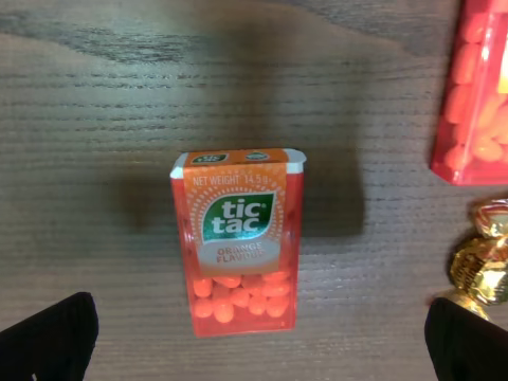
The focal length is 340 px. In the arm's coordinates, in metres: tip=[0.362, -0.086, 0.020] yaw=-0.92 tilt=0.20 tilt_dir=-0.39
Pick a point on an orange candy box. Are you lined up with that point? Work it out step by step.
Orange candy box: at (240, 242)
Going straight down, the gripper lands at: (249, 284)
Gap right in the image: about -0.002 m
Gap up in the image: about 0.017 m
Image right, in the arm's axes = (cos(yaw), sin(yaw)) = (cos(-0.92), sin(-0.92)) = (0.606, -0.796)
Image up, in the arm's axes = (-sin(yaw), cos(yaw)) = (0.796, 0.606)
Move = gap right * image right + gap up * image up = -0.002 * (0.606, -0.796) + 0.017 * (0.796, 0.606) = (0.012, 0.012) m
Target = tip + move = (0.362, -0.086) + (0.012, 0.012) = (0.374, -0.074) m
Length of the move = sqrt(0.012^2 + 0.012^2) = 0.017 m
Lined up (within 0.02 m)? 0.017 < 0.02, so yes
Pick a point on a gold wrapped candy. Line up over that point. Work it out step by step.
Gold wrapped candy: at (489, 255)
Going straight down, the gripper lands at: (249, 284)
Gap right in the image: about 0.084 m
Gap up in the image: about 0.004 m
Image right, in the arm's axes = (cos(yaw), sin(yaw)) = (cos(-0.92), sin(-0.92)) = (0.606, -0.796)
Image up, in the arm's axes = (-sin(yaw), cos(yaw)) = (0.796, 0.606)
Move = gap right * image right + gap up * image up = 0.084 * (0.606, -0.796) + 0.004 * (0.796, 0.606) = (0.054, -0.064) m
Target = tip + move = (0.362, -0.086) + (0.054, -0.064) = (0.416, -0.150) m
Length of the move = sqrt(0.054^2 + (-0.064)^2) = 0.084 m
Lined up before the move (within 0.02 m)? 0.084 >= 0.02, so no
